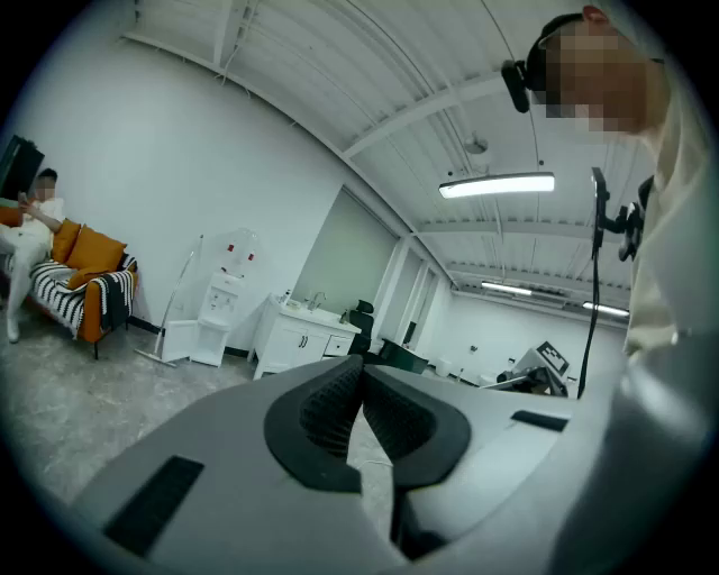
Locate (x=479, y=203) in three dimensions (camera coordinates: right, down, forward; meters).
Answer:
(1.697, -1.164, 2.029)

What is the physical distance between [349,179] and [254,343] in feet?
8.14

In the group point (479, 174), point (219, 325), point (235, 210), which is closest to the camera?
point (219, 325)

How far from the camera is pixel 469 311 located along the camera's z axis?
493.9 cm

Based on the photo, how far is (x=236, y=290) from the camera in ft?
4.22

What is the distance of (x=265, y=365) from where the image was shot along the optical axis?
1.37 meters

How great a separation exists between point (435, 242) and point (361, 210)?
1940 millimetres

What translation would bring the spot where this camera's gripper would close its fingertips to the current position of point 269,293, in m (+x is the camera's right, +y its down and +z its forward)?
(-1.051, 0.056, 1.650)

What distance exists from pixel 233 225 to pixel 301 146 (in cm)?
126.6

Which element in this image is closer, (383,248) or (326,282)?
(326,282)

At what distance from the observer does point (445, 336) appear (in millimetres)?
5104

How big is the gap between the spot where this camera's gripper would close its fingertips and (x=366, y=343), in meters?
2.36

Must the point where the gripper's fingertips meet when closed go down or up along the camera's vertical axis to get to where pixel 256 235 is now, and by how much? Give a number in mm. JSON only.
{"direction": "up", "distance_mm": 511}

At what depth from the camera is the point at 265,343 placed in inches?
54.49

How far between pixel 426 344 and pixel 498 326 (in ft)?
7.68

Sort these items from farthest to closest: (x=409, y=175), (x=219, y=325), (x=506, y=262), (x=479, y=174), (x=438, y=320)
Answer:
1. (x=438, y=320)
2. (x=506, y=262)
3. (x=409, y=175)
4. (x=479, y=174)
5. (x=219, y=325)

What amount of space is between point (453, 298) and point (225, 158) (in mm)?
6430

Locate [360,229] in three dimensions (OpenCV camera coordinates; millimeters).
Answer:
(-30, -892, 2689)

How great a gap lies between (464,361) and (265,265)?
5700 mm

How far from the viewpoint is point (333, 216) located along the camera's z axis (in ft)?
7.57

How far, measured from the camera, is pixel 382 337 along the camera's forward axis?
11.387 ft

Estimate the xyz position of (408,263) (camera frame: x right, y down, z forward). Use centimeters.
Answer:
(104.1, -46.4, 369.6)

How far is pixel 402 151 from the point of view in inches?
68.32

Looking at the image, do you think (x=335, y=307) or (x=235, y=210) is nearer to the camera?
(x=235, y=210)

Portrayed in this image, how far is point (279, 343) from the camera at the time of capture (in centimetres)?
142.8

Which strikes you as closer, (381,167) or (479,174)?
(479,174)

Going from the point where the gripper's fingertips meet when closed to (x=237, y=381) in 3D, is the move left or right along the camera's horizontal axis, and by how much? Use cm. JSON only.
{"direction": "left", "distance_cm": 113.5}
